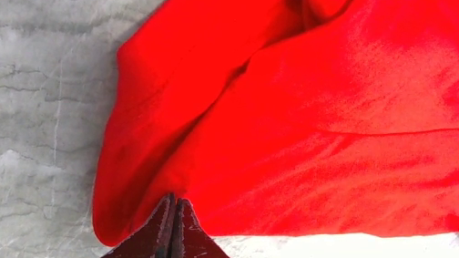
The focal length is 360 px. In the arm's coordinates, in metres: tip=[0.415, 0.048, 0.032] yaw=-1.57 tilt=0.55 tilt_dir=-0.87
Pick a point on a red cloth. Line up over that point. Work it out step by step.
Red cloth: at (300, 90)
Spot straight below the gripper: (170, 195)
Error right in the picture ≈ 0.058 m
Error up in the picture ≈ 0.041 m
Picture right, in the arm's axes = (cos(yaw), sin(yaw)) = (cos(-1.57), sin(-1.57)) = (0.001, -1.000)
Picture up, in the arm's axes = (-sin(yaw), cos(yaw)) = (1.000, 0.001)
Move = error right · picture right + error up · picture up = 0.058 · (0.001, -1.000) + 0.041 · (1.000, 0.001) = (0.041, -0.058) m
New position = tip + move = (0.415, 0.048) + (0.041, -0.058) = (0.456, -0.010) m
Distance to move = √(0.041² + (-0.058)²) = 0.071 m
Already lined up (within 0.02 m)? 0.071 ≥ 0.02, so no
